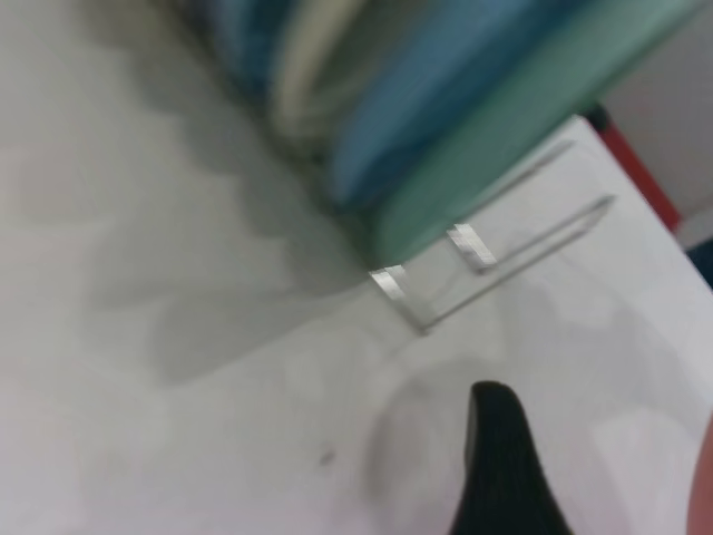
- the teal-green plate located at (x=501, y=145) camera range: 0.24 meters
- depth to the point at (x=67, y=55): 0.30 meters
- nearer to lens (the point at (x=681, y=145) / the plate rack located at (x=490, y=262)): the plate rack located at (x=490, y=262)
